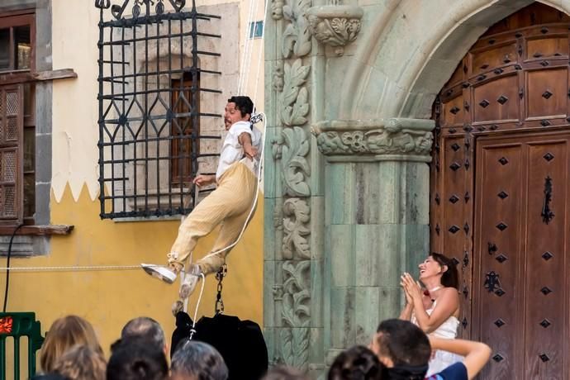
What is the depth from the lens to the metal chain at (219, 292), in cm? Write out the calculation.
Opposite edges: (223, 265), (218, 314)
True size across the line of sight ~ 37.1 cm
Size in the image = sqrt((223 - 218)**2 + (314 - 265)**2) = 49 px
Focal length ~ 1700 px
Depth = focal length * true size / size in the image = 1700 * 37.1 / 49 = 1287.1 cm
